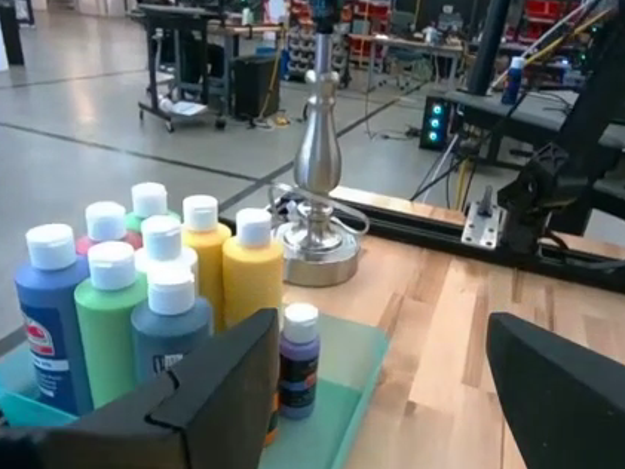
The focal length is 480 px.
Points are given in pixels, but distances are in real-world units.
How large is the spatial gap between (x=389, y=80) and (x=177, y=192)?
12.438 ft

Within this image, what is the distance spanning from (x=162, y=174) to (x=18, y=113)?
1872 millimetres

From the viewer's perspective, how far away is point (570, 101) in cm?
114.3

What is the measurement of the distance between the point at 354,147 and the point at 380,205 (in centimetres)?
327.4

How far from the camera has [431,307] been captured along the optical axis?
1.886 ft

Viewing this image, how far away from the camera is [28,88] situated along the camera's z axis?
498.6cm

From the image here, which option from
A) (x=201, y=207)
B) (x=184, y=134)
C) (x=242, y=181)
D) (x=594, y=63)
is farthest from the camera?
(x=184, y=134)

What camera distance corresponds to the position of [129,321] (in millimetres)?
312

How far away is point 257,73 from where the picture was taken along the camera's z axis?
4396 millimetres

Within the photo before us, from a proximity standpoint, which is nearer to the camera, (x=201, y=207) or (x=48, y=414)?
(x=48, y=414)

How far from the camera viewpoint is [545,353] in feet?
0.26

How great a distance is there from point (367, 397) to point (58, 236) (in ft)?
0.87

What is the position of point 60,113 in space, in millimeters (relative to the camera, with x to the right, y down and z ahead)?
(-2168, -1041, 4284)

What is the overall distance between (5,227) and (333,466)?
2.61 meters

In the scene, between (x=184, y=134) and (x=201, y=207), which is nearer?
(x=201, y=207)

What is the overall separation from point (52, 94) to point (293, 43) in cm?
265.4

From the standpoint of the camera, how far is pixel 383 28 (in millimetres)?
5492

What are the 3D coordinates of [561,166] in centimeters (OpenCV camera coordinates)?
(31.9, -8.6, 59.6)

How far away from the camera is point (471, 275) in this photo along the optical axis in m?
0.65

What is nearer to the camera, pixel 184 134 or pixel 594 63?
pixel 594 63

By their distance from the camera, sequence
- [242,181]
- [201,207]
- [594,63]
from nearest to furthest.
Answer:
1. [201,207]
2. [594,63]
3. [242,181]

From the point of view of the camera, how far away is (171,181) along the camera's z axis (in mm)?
3098

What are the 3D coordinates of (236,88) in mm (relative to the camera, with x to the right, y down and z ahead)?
(-680, -1327, 4450)
